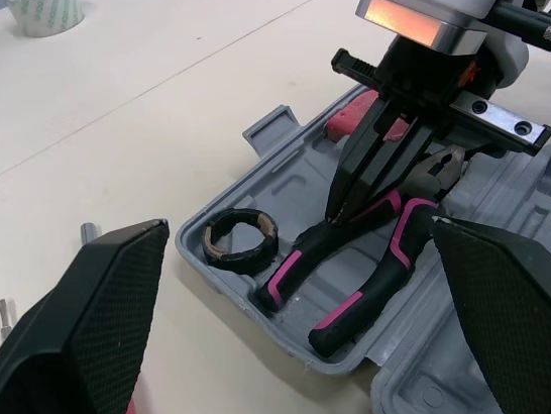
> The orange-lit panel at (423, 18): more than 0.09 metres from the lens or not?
Yep
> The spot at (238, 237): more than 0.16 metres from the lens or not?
Yep
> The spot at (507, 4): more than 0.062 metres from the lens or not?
Yep
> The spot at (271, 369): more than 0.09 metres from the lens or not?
Yep
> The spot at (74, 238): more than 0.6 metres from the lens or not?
Nope
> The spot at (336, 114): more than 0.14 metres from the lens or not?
Yep
